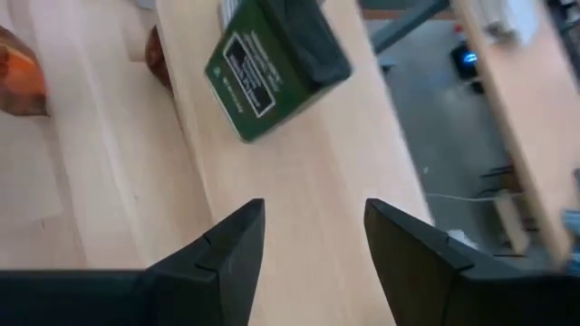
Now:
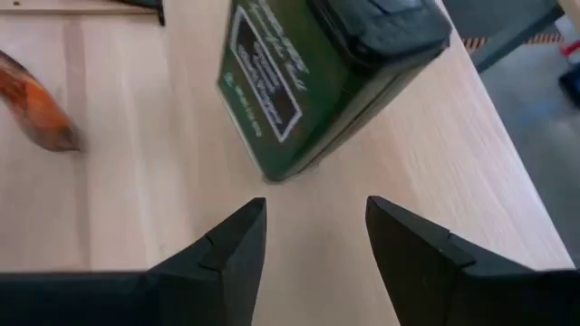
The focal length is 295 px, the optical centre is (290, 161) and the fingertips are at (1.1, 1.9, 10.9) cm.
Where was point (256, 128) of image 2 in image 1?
[238, 107]
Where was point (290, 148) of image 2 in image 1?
[264, 122]
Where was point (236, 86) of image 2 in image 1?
[223, 77]
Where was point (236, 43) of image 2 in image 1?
[228, 52]
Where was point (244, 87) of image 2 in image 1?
[230, 79]
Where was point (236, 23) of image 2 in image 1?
[230, 41]
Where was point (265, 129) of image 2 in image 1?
[246, 109]
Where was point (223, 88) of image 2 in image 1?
[210, 76]
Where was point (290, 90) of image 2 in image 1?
[268, 89]
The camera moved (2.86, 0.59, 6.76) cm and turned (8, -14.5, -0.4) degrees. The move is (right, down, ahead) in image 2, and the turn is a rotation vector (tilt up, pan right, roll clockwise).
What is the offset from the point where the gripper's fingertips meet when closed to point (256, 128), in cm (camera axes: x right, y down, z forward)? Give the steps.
Same point in image 1: (238, 107)
Lens distortion: small
Without the rotation = (238, 107) rotated by (-8, 14.5, 0.4) degrees = (314, 149)
Parallax in x = 314 - 256 = 58 px
Pixels from centre = 314 - 290 = 24 px
Depth = (focal length * move right - pixels from centre * move ahead) / parallax = (295 * 2.86 - 24 * 6.76) / 58 = (843.7 - 162.24) / 58 = 681.46 / 58 = 11.7 cm
Right of the camera = (x - centre x) * depth / focal length = (256 - 290) * 11.7 / 295 = -1.3 cm
Down from the camera = (y - centre y) * depth / focal length = (128 - 161) * 11.7 / 295 = -1.3 cm
Offset = (right, down, depth) - fingertips = (-1.3, -1.3, 11.7) - (1.1, 1.9, 10.9) = (-2.4, -3.2, 0.8) cm
Between the fingers? no
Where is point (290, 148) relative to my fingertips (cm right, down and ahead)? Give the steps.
Same point in image 1: (264, 122)
Lens distortion: small
Without the rotation = (264, 122) rotated by (-8, 14.5, 0.4) degrees = (339, 164)
Parallax in x = 339 - 290 = 49 px
Pixels from centre = 339 - 290 = 49 px
Depth = (focal length * move right - pixels from centre * move ahead) / parallax = (295 * 2.86 - 49 * 6.76) / 49 = (843.7 - 331.24) / 49 = 512.46 / 49 = 10.5 cm
Right of the camera = (x - centre x) * depth / focal length = (290 - 290) * 10.5 / 295 = 0.0 cm
Down from the camera = (y - centre y) * depth / focal length = (148 - 161) * 10.5 / 295 = -0.5 cm
Offset = (right, down, depth) - fingertips = (0.0, -0.5, 10.5) - (1.1, 1.9, 10.9) = (-1.1, -2.4, -0.4) cm
Between the fingers? no
